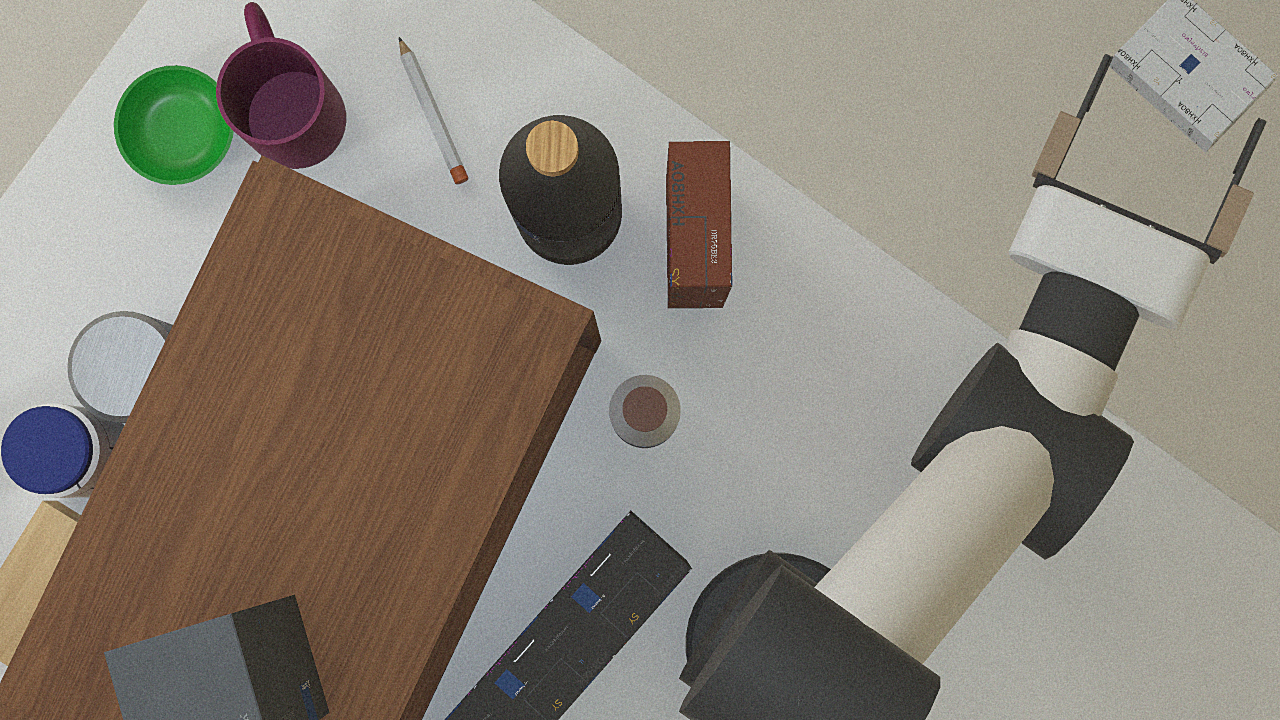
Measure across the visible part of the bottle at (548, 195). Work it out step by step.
True size: about 7.3 cm
Opposite edges: (510, 211), (618, 167)
Size in the image = sqrt((618 - 510)^2 + (211 - 167)^2) = 117 px
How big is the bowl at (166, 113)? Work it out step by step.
True size: about 8.3 cm
Opposite edges: (151, 70), (190, 181)
Size in the image = sqrt((190 - 151)^2 + (181 - 70)^2) = 118 px
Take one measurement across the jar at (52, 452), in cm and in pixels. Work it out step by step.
True size: about 6.3 cm
Opposite edges: (33, 493), (75, 406)
Size in the image = sqrt((75 - 33)^2 + (493 - 406)^2) = 97 px
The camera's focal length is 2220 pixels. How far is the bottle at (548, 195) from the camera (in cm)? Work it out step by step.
Depth = focal length * true size / size in the image = 2220 * 7.3 / 117 = 138.5 cm
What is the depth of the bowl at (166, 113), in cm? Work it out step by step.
Depth = focal length * true size / size in the image = 2220 * 8.3 / 118 = 156.2 cm
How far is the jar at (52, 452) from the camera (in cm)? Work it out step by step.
Depth = focal length * true size / size in the image = 2220 * 6.3 / 97 = 144.2 cm
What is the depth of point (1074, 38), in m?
2.502
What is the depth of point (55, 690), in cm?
129.6
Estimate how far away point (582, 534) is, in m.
1.565
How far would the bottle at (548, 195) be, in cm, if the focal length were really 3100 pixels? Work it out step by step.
Depth = focal length * true size / size in the image = 3100 * 7.3 / 117 = 193.4 cm
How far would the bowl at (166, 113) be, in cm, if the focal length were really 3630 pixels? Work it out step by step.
Depth = focal length * true size / size in the image = 3630 * 8.3 / 118 = 255.3 cm
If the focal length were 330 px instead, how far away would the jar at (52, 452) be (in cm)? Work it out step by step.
Depth = focal length * true size / size in the image = 330 * 6.3 / 97 = 21.4 cm
